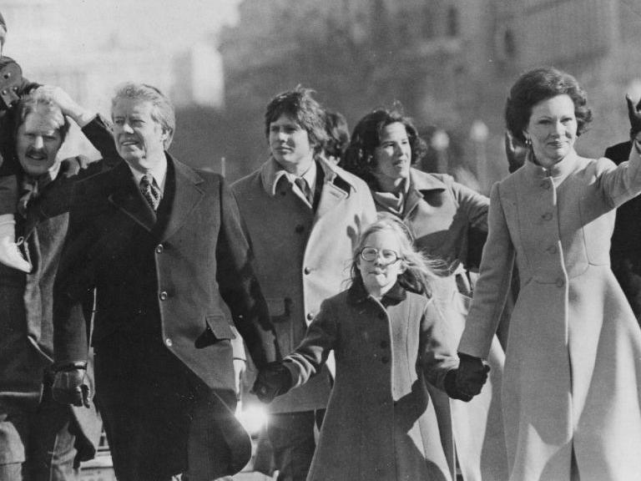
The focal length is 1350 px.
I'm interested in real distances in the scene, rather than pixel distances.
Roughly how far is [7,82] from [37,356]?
134cm

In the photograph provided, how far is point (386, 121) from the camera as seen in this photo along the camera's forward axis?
7.17 meters

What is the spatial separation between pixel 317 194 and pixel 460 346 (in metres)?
1.64

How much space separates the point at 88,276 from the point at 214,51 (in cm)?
675

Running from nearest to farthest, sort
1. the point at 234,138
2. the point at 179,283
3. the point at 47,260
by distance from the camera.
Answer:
the point at 179,283 → the point at 47,260 → the point at 234,138

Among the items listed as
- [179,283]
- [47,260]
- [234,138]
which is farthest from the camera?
[234,138]

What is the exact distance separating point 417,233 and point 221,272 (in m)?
1.74

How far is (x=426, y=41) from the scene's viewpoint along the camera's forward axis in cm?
1442

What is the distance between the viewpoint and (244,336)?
5.54 metres

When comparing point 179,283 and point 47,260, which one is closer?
point 179,283

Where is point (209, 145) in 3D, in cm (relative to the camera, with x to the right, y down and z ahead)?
(-101, -86, 1226)

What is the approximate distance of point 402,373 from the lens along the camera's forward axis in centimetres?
556

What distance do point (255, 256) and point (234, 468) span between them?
173 centimetres

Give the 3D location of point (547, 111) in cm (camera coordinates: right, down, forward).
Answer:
(94, -54, 561)

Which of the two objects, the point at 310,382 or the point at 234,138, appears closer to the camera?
the point at 310,382

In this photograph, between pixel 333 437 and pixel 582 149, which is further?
pixel 582 149

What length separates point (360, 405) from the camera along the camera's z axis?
553 centimetres

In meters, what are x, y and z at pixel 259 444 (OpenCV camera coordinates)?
(-0.32, 1.07, 7.06)

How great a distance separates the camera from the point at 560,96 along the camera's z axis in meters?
5.64

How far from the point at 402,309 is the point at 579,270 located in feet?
2.45

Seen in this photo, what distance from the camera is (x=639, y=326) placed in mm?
6200

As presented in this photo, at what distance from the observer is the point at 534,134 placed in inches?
224

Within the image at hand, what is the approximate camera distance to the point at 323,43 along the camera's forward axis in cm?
1373
